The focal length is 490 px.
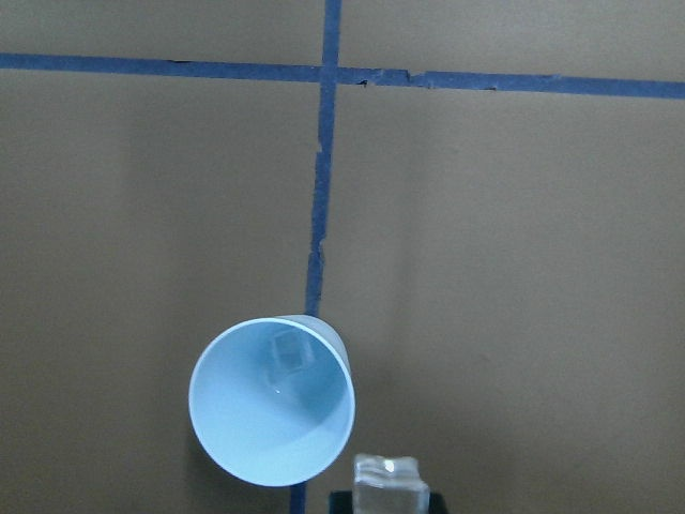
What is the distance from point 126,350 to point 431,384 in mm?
194

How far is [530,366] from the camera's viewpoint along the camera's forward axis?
0.972 ft

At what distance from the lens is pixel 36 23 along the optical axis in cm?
31.7

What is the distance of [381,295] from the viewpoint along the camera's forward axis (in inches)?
11.93

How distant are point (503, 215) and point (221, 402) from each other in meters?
0.191

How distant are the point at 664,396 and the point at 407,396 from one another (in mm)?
150

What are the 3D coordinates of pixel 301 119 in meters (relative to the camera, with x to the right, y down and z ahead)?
(-0.026, -0.084, 0.304)

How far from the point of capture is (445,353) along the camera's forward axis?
0.986ft

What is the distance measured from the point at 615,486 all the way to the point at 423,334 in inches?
5.69

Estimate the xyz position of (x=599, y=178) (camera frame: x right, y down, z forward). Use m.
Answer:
(0.150, -0.045, 0.290)

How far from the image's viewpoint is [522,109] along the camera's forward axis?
293 mm

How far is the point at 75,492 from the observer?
32.2 centimetres

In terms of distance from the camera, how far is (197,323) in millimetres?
313

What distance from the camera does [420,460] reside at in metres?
0.303

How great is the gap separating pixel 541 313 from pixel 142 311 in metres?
0.247

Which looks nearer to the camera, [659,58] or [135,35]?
[659,58]

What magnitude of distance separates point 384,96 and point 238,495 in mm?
264

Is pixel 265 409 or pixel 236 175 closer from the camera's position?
pixel 265 409

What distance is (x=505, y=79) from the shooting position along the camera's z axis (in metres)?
0.293

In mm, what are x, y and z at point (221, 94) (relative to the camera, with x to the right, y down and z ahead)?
(-76, -100, 308)

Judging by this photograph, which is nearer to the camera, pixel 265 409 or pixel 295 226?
pixel 265 409
